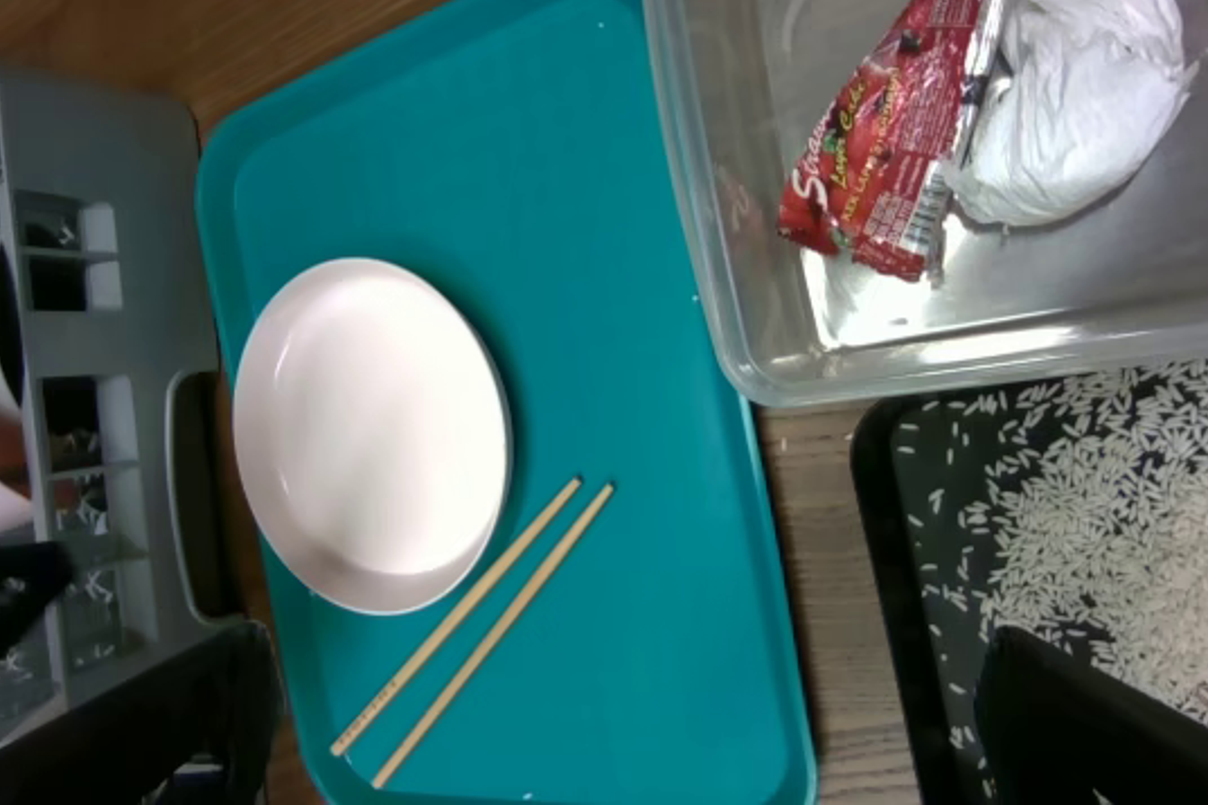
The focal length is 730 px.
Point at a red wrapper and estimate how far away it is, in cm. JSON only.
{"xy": [864, 197], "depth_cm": 27.1}
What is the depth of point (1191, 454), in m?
0.251
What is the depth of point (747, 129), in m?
0.294
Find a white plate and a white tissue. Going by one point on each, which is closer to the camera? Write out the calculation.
White plate: at (372, 425), depth ≈ 40.4 cm
White tissue: at (1073, 127), depth ≈ 22.5 cm
Compare the depths: 22.5 < 40.4
Answer: white tissue
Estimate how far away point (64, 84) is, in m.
0.388
